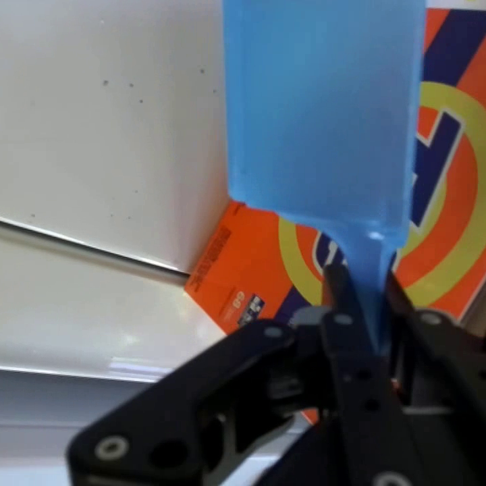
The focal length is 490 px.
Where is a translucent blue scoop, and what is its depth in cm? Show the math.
Position in the image: (323, 55)
Edges: (228, 172), (412, 172)
Size in pixels = 412 - 228 = 184 px
True size ~ 5.4 cm
Distance = focal length * true size / size in pixels = 490 * 5.4 / 184 = 14.4 cm
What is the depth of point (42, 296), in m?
0.296
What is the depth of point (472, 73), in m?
0.243
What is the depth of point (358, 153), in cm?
14.1
